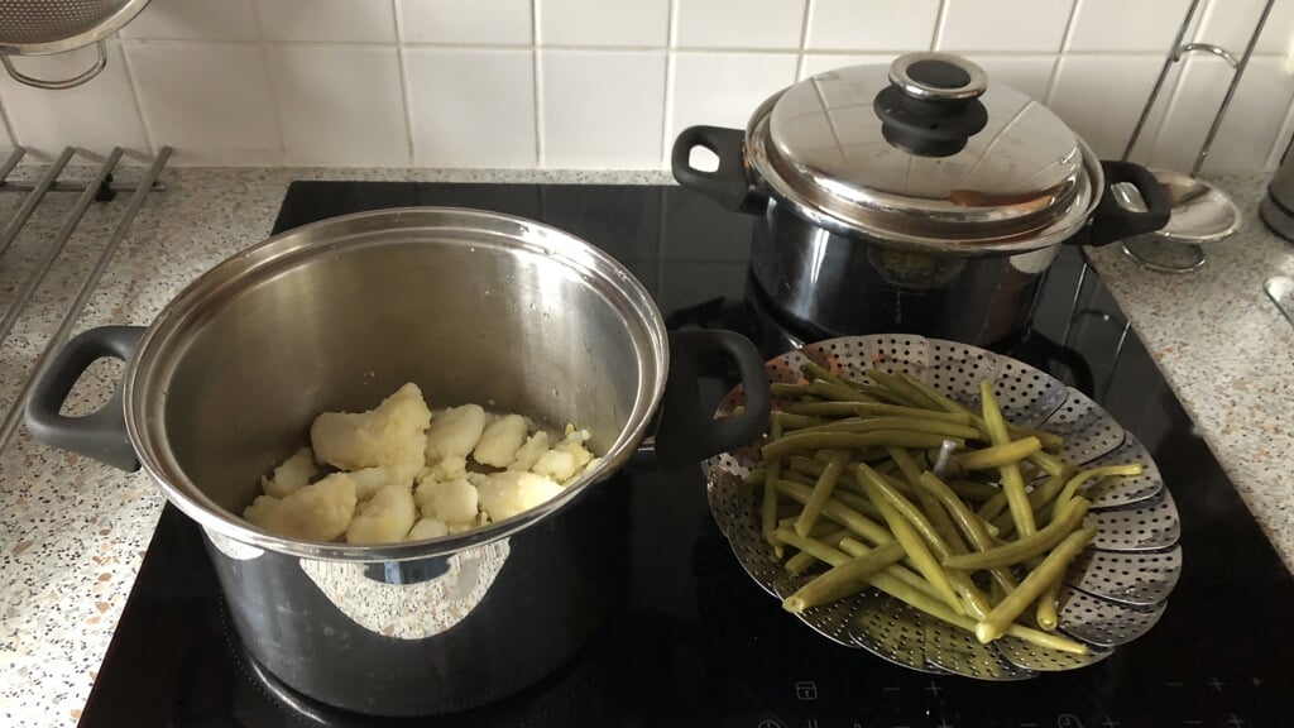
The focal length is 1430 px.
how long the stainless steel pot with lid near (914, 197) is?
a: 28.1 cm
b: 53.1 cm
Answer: a
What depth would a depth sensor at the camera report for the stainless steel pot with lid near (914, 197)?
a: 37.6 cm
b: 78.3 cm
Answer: b
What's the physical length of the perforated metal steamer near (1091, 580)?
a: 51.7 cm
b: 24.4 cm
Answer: b
